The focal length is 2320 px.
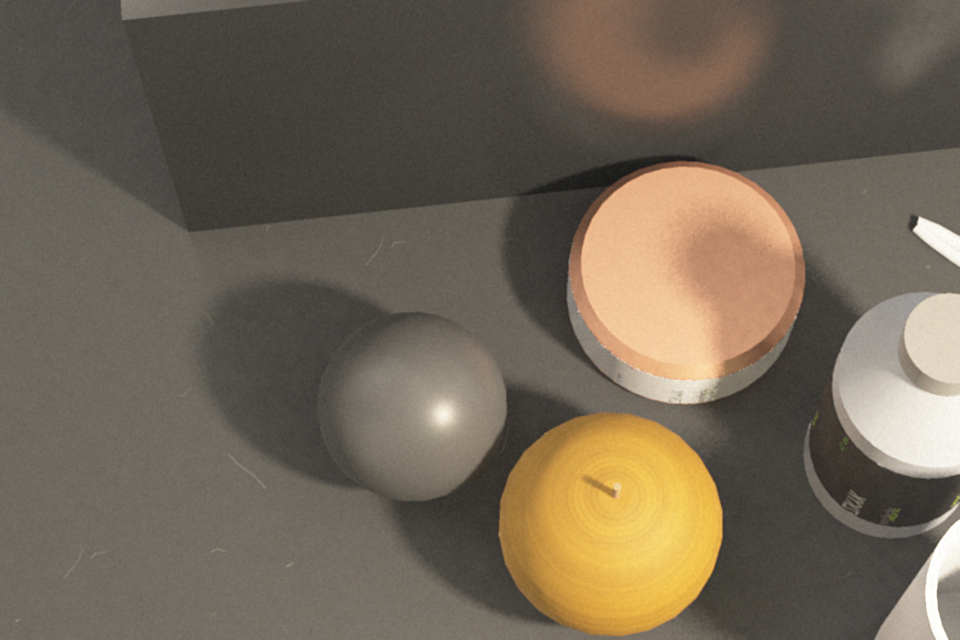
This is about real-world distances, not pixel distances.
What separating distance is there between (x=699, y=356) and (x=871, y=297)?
3.34 inches

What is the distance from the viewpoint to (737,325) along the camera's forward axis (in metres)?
0.83

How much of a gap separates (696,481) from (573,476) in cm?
4.3

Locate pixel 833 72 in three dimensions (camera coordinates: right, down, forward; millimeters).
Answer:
(124, -87, 813)

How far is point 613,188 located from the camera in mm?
847

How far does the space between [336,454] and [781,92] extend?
0.20 m

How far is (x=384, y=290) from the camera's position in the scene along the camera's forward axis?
0.87 metres

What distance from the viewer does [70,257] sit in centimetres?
87.3

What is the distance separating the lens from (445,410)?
0.79 m

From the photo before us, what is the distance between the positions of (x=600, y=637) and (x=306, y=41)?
237mm

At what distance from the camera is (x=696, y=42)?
77.8 cm

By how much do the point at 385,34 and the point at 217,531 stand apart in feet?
0.66

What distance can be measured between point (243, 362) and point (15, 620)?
12.4 centimetres

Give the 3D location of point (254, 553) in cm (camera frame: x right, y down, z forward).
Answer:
(-8.1, 8.4, 83.3)

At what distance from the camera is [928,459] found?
0.75 meters

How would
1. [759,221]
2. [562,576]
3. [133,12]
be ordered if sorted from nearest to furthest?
[133,12] < [562,576] < [759,221]

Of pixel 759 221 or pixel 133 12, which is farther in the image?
pixel 759 221

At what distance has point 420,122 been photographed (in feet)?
2.66

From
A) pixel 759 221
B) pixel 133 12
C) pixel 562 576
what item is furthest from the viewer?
pixel 759 221

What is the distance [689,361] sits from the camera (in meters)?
0.82

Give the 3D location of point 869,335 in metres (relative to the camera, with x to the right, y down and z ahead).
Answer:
(0.127, 0.005, 0.758)
